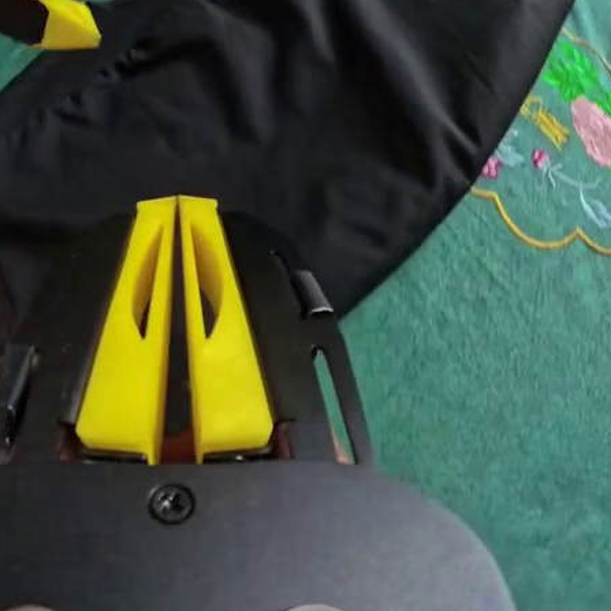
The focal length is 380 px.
Say the depth of the surface at <357, 71>. Its depth is about 32 cm.
Determine the distance from the surface at <372, 193> to the surface at <468, 278>. It comes to 10 cm.
What's the camera's distance to the surface at <468, 278>? About 31 cm from the camera.
How far is the surface at <522, 272> away from the surface at <481, 368>? Best guess: 9 cm.
